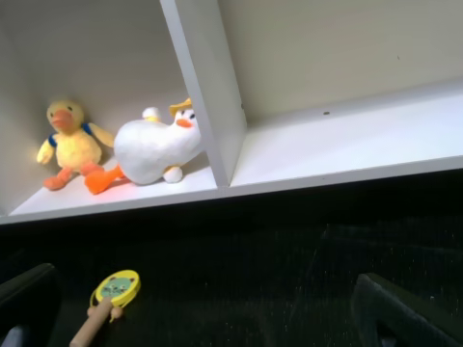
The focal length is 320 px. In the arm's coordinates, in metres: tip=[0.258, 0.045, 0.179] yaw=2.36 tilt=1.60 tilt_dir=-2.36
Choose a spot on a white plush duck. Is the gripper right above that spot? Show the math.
White plush duck: at (156, 145)
Spot straight below the gripper: below the picture
Gap right in the picture ≈ -0.078 m
Gap up in the picture ≈ 0.253 m
Picture right, in the arm's axes = (cos(yaw), sin(yaw)) = (cos(2.36), sin(2.36)) = (-0.710, 0.704)
Picture up, in the arm's axes = (-sin(yaw), cos(yaw)) = (-0.704, -0.710)
Move = gap right × picture right + gap up × picture up = -0.078 × (-0.710, 0.704) + 0.253 × (-0.704, -0.710) = (-0.123, -0.235) m
New position = tip + move = (0.258, 0.045) + (-0.123, -0.235) = (0.135, -0.190) m
Distance to move = √((-0.123)² + (-0.235)²) = 0.265 m
Lined up (within 0.02 m)? 0.265 ≥ 0.02, so no
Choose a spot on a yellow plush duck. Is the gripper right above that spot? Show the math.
Yellow plush duck: at (69, 130)
Spot straight below the gripper: below the picture
Gap right in the picture ≈ -0.226 m
Gap up in the picture ≈ 0.361 m
Picture right, in the arm's axes = (cos(yaw), sin(yaw)) = (cos(2.36), sin(2.36)) = (-0.710, 0.704)
Picture up, in the arm's axes = (-sin(yaw), cos(yaw)) = (-0.704, -0.710)
Move = gap right × picture right + gap up × picture up = -0.226 × (-0.710, 0.704) + 0.361 × (-0.704, -0.710) = (-0.094, -0.415) m
New position = tip + move = (0.258, 0.045) + (-0.094, -0.415) = (0.164, -0.370) m
Distance to move = √((-0.094)² + (-0.415)²) = 0.426 m
Lined up (within 0.02 m)? 0.426 ≥ 0.02, so no
